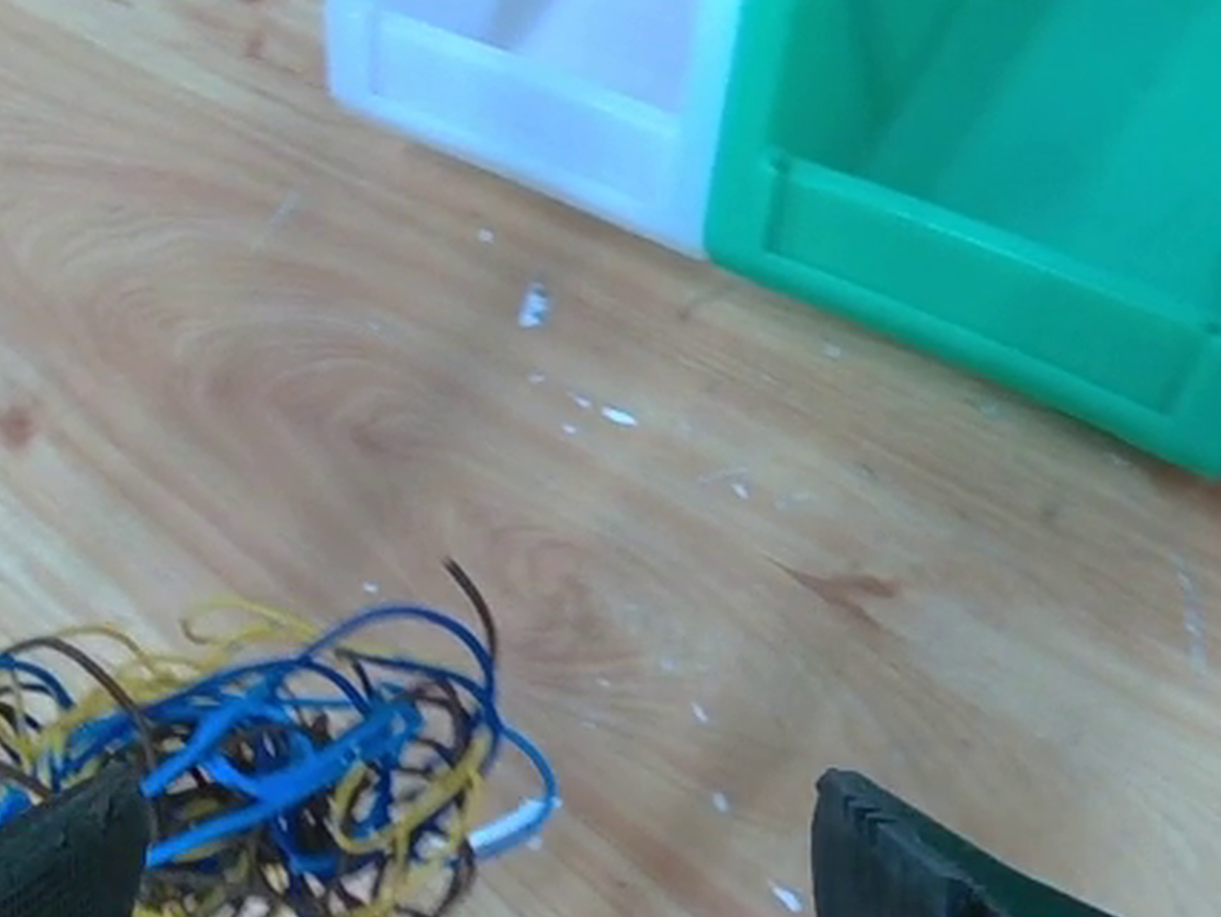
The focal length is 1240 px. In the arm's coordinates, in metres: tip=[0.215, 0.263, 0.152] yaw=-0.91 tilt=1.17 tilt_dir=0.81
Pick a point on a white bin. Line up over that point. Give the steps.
White bin: pixel (580, 32)
Going straight down, the gripper lands at: (719, 890)
Offset right in the image ≈ -0.027 m
Offset up in the image ≈ 0.235 m
Image right, in the arm's axes = (cos(yaw), sin(yaw)) = (cos(-0.91), sin(-0.91)) = (0.614, -0.790)
Image up, in the arm's axes = (-sin(yaw), cos(yaw)) = (0.790, 0.614)
Move = offset right × image right + offset up × image up = -0.027 × (0.614, -0.790) + 0.235 × (0.790, 0.614) = (0.169, 0.166) m
New position = tip + move = (0.215, 0.263) + (0.169, 0.166) = (0.384, 0.429) m
Length of the move = √(0.169² + 0.166²) = 0.237 m
Lined up before moving (within 0.02 m)? 0.237 ≥ 0.02, so no
